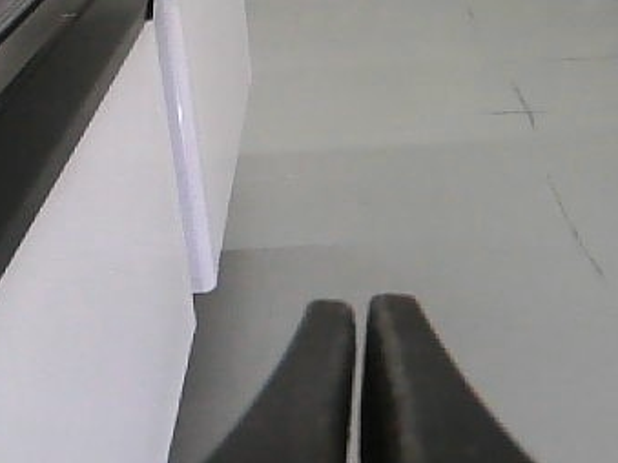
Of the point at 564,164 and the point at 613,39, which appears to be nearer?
the point at 564,164

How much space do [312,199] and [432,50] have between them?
42.47 inches

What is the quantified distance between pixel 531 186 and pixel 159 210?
1335 mm

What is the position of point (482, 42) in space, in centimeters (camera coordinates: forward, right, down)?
(299.6, 58.9, -64.0)

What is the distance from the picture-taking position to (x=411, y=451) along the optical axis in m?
0.084

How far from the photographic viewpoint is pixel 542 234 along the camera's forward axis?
6.326 feet

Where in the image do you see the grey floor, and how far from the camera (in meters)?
[569,210], 2.005 meters

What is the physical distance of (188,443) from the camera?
1474mm

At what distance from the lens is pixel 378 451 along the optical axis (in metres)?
0.102

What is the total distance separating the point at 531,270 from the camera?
1.813 m

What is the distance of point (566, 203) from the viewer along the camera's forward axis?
2.030 m

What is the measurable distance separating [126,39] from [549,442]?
0.958 meters

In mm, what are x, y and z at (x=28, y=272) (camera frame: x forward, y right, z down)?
(565, -169, 24)

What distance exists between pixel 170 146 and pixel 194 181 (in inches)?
3.90

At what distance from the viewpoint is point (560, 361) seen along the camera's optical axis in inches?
61.93

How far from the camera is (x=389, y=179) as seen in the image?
2183 mm

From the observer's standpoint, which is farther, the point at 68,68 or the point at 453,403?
the point at 68,68

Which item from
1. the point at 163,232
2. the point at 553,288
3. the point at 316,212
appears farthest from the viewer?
the point at 316,212
